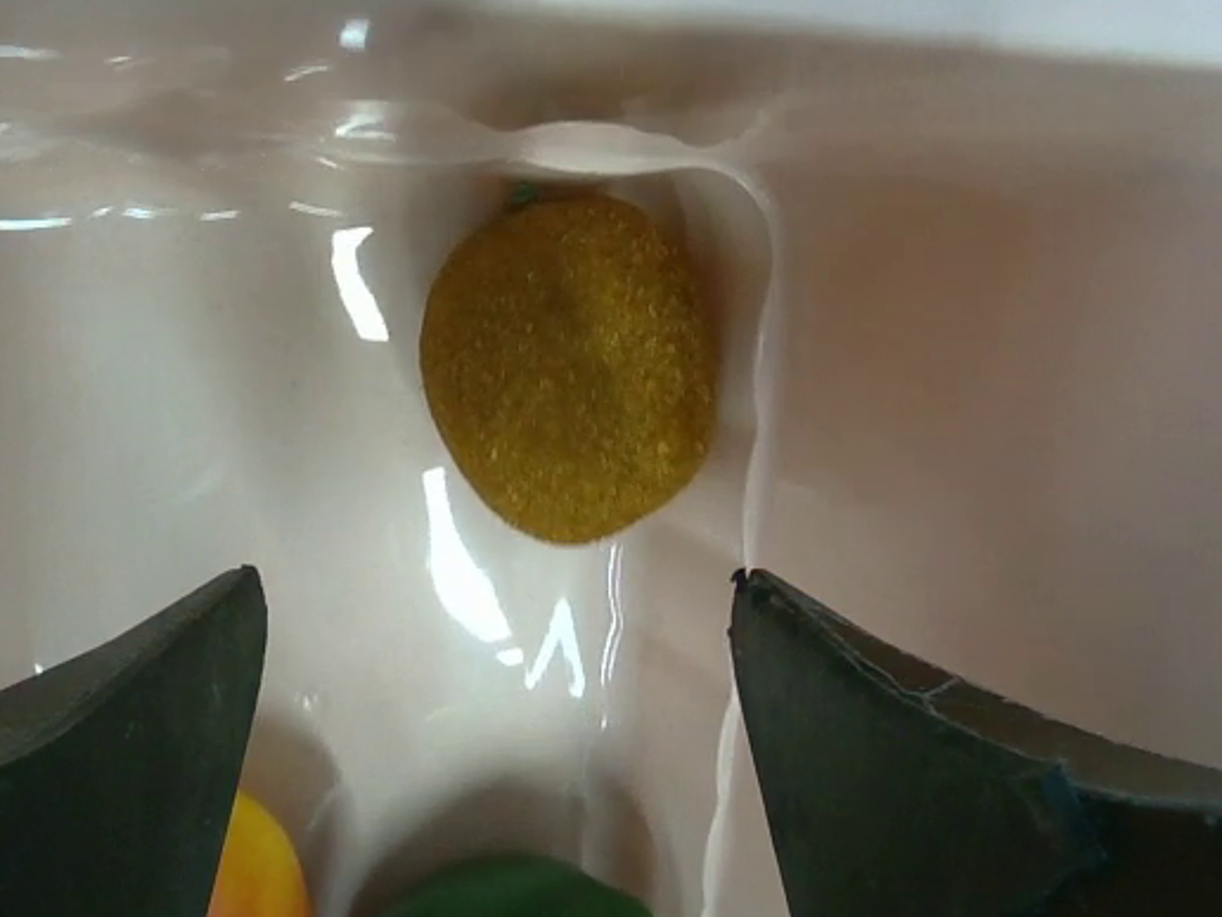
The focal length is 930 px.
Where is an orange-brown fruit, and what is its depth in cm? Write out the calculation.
Pixel: (571, 363)
Edge pixels: (520, 202), (621, 530)
Apparent size = √((621 − 520)² + (530 − 202)²) = 343 px
Physical size ≈ 6.8 cm
Distance from the camera = focal length × physical size ÷ apparent size = 930 × 6.8 ÷ 343 = 18.4 cm
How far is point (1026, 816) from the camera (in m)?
0.065
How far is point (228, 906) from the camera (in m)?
0.191
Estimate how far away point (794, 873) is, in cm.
11.6
